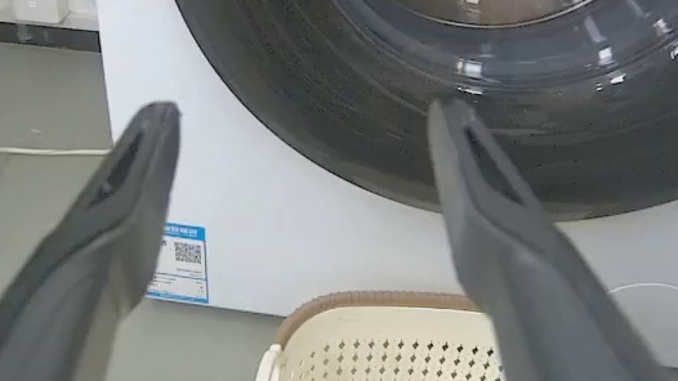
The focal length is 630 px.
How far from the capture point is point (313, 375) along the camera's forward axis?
0.570m

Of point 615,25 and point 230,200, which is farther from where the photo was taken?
point 230,200

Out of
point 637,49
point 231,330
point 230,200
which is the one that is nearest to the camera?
point 637,49

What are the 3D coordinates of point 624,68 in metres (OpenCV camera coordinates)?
(0.205, -0.087, 0.449)

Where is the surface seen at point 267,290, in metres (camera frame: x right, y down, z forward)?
(-0.071, 0.098, 0.647)

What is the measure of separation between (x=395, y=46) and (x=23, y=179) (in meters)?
0.611

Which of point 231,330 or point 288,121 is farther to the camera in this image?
point 231,330

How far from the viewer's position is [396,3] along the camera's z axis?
0.474 metres

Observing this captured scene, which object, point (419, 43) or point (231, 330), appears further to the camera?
point (231, 330)

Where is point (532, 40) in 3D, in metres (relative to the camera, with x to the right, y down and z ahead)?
(0.150, -0.115, 0.478)

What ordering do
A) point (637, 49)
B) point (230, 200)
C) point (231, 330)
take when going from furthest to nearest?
1. point (231, 330)
2. point (230, 200)
3. point (637, 49)

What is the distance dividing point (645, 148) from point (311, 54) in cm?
24.3

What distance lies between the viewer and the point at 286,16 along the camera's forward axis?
435 millimetres

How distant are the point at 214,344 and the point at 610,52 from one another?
47.2cm

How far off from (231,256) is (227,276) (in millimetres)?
27

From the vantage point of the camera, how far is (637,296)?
0.604 metres

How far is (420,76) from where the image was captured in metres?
0.475

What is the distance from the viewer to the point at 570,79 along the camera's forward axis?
0.464 metres

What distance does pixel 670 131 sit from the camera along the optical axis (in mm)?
437

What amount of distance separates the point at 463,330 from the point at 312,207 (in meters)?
0.164

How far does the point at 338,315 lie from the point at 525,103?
0.230 m

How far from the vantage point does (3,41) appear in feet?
3.763

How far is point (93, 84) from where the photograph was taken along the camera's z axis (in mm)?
1043
